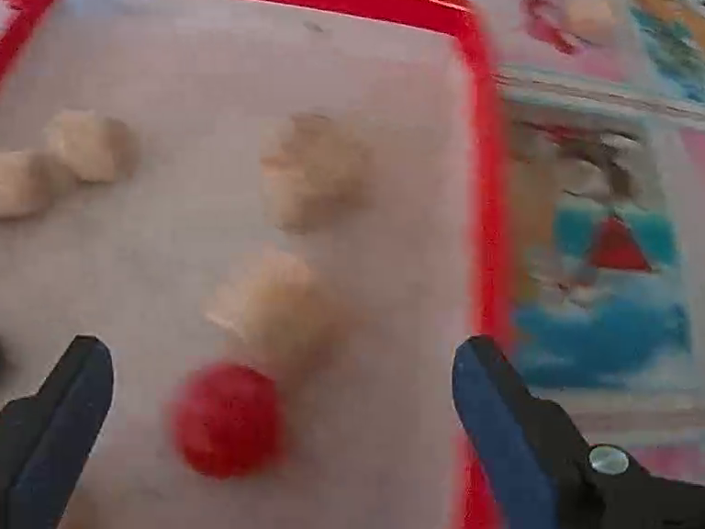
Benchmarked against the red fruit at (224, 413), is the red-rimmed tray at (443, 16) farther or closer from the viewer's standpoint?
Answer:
farther
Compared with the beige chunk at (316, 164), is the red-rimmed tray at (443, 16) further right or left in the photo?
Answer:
right
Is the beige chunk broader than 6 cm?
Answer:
Nope
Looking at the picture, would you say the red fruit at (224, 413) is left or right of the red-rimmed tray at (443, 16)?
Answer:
left
